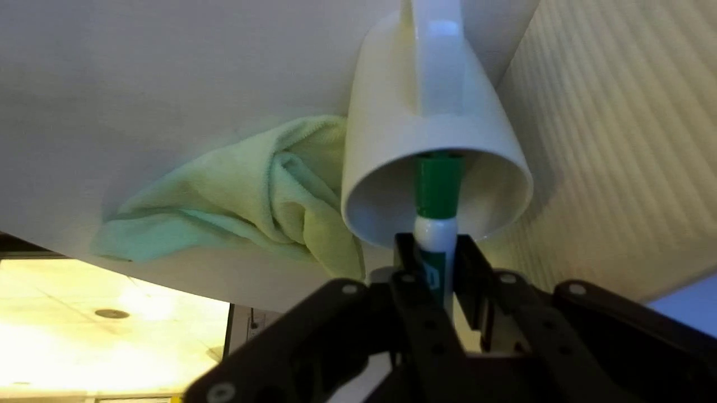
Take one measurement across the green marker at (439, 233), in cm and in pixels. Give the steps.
Physical size ≈ 1.6 cm
Edge pixels: (414, 231), (457, 235)
Size in pixels = √((457 − 414)² + (235 − 231)²) = 43 px
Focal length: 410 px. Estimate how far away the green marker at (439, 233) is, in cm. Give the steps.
Depth = focal length × physical size / size in pixels = 410 × 1.6 / 43 = 15.3 cm
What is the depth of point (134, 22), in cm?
21.6
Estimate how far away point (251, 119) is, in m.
0.283
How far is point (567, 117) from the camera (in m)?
0.174
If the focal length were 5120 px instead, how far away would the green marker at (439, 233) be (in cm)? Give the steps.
Depth = focal length × physical size / size in pixels = 5120 × 1.6 / 43 = 190.5 cm
